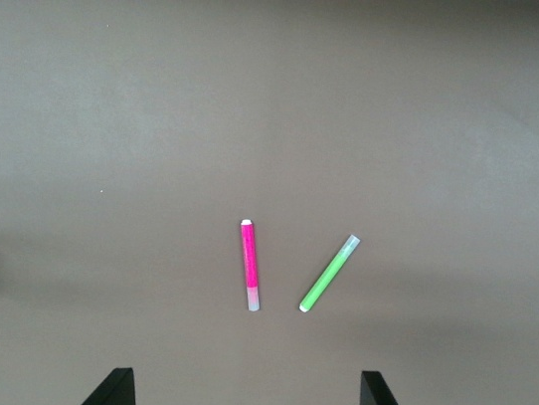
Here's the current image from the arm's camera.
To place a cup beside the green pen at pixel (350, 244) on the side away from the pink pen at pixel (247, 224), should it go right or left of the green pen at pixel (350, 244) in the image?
right
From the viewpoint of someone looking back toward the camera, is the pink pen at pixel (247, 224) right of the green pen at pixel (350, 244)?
yes
